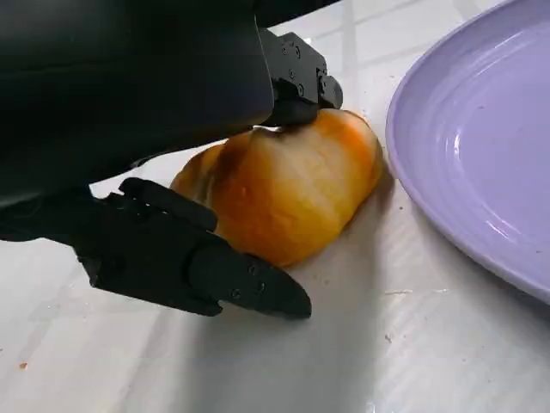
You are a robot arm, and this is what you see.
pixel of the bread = 292,190
